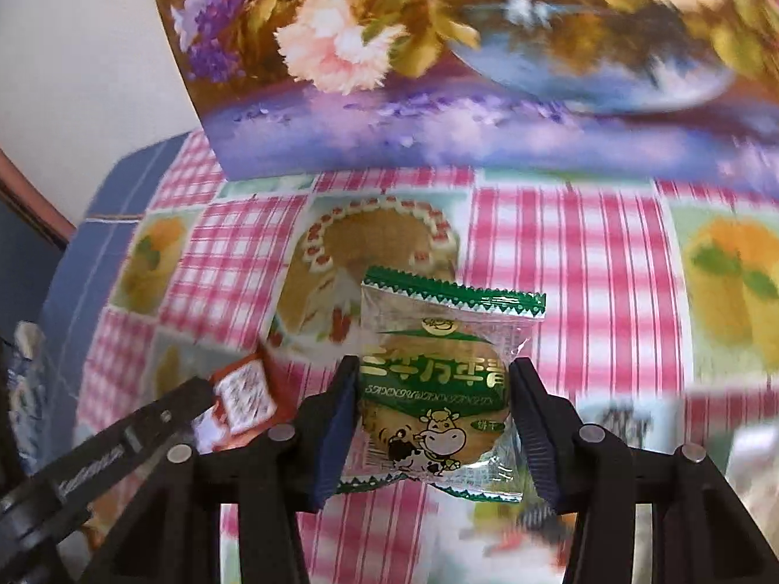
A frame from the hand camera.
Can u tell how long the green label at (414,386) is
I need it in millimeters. 41
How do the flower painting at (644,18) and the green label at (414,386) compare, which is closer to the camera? green label
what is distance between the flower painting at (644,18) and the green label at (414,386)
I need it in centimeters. 20.7
